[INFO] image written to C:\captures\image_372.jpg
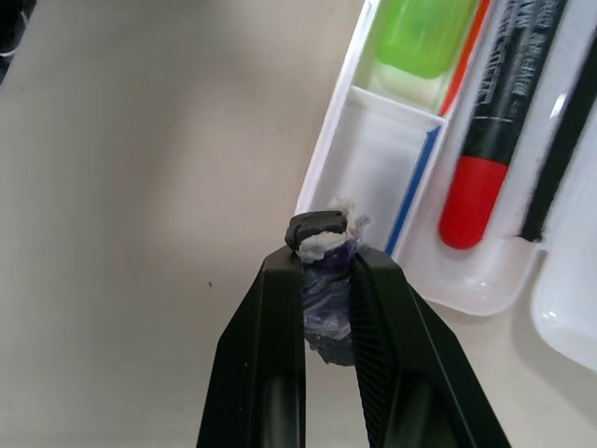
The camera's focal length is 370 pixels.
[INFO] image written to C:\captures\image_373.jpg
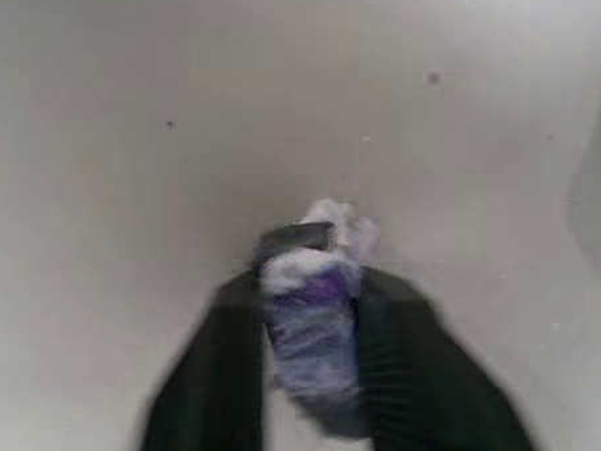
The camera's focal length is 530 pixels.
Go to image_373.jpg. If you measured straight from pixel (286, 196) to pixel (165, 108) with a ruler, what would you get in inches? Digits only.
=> 1.1
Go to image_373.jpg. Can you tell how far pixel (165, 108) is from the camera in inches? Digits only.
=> 3.7
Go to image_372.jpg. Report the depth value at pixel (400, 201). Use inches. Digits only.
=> 6.1
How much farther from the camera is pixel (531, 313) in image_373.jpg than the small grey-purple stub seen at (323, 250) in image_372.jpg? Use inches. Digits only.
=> 1.3
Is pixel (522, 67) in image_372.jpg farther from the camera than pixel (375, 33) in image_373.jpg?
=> yes
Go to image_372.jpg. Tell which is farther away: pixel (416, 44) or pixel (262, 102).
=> pixel (262, 102)
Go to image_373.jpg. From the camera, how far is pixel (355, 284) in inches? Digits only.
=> 3.5
